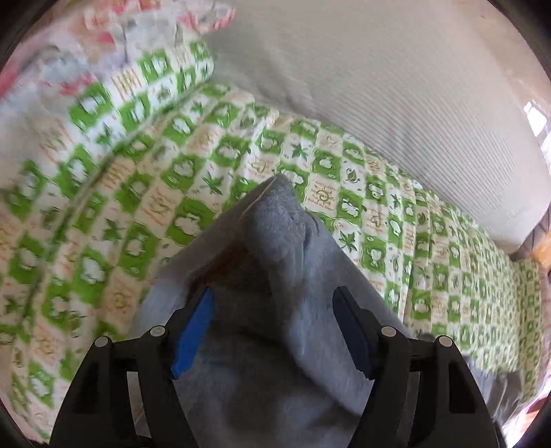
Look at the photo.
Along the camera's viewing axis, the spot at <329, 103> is 281 millimeters out.
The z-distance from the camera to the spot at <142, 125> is 180 millimeters.
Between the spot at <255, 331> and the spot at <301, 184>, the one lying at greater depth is the spot at <301, 184>.
